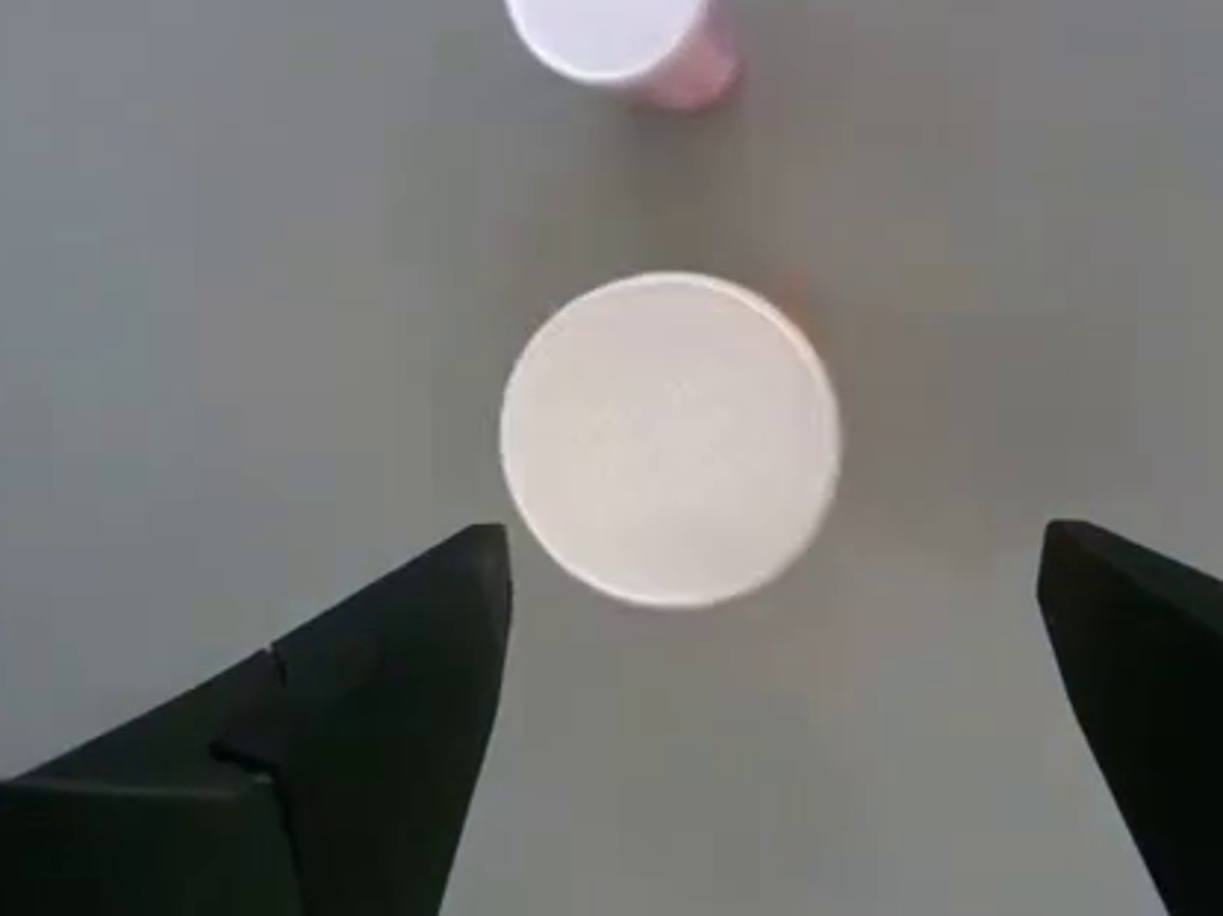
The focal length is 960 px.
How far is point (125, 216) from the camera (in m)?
0.203
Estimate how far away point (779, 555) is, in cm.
12.4
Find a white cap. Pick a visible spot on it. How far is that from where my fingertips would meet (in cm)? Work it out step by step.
Where the fingertips would meet: pixel (801, 577), depth ~ 10.9 cm
White cap: pixel (670, 402), depth ~ 12.4 cm
Forward = object depth - fingertip depth = 12.4 - 10.9 = 1.5 cm
Right of the fingertips ~ -1.6 cm
Down from the fingertips ~ -2.0 cm
Distance = sqrt(forward**2 + right**2 + down**2) = sqrt(1.5**2 + (-1.6)**2 + (-2.0)**2) = 3.0 cm
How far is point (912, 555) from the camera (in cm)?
19.0
